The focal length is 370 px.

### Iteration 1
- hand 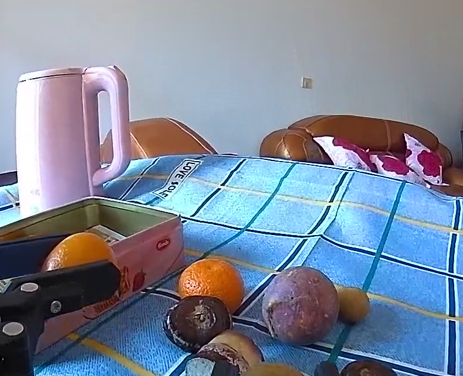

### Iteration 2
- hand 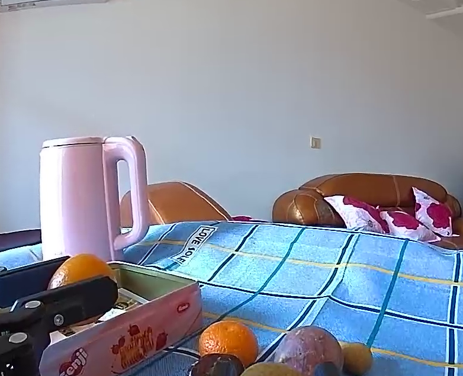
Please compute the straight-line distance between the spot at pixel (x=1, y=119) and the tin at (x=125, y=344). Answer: Roughly 94.9 in in a straight line.
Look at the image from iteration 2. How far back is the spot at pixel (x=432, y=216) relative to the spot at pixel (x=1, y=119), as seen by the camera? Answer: Around 26.6 in, I think.
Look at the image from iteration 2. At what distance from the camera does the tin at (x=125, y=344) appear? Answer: 10.4 in from the camera.
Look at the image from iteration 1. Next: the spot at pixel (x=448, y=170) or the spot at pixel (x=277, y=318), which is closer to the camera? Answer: The spot at pixel (x=277, y=318) is closest.
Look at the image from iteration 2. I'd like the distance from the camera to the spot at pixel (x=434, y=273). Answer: Roughly 15.2 in.
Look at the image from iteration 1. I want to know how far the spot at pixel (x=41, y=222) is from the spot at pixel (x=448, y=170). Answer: Just about 138.8 in.
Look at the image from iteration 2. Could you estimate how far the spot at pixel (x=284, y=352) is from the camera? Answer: Estimated at 8.6 in.
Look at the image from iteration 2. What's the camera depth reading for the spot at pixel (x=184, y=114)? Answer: It's 101.1 in away.
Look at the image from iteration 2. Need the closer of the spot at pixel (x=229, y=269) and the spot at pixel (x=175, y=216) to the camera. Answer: The nearer one is the spot at pixel (x=229, y=269).
